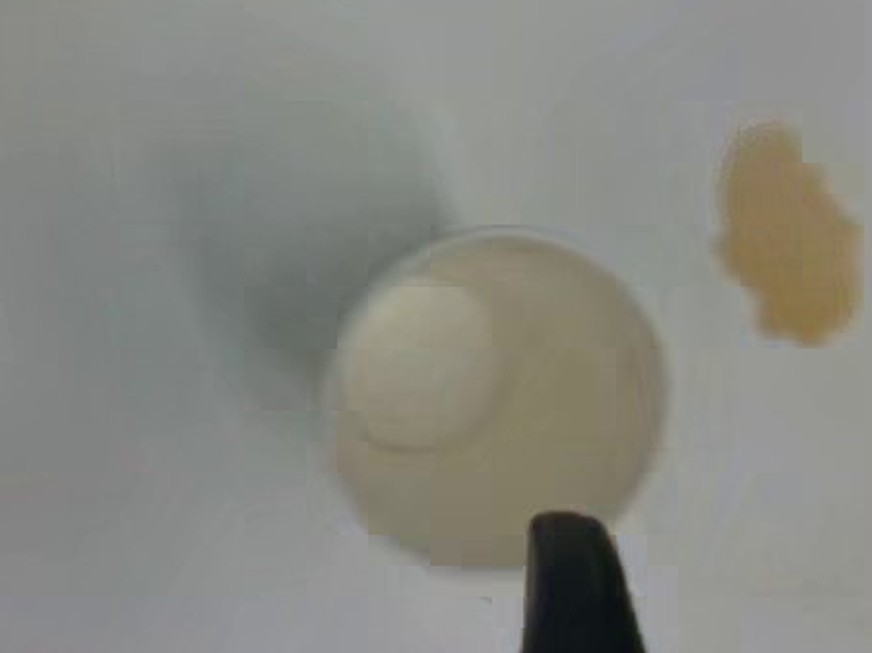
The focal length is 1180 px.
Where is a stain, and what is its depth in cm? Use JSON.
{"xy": [787, 245], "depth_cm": 42.7}
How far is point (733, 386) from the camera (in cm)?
42.8
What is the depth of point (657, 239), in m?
0.418
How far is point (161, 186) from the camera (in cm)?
38.8
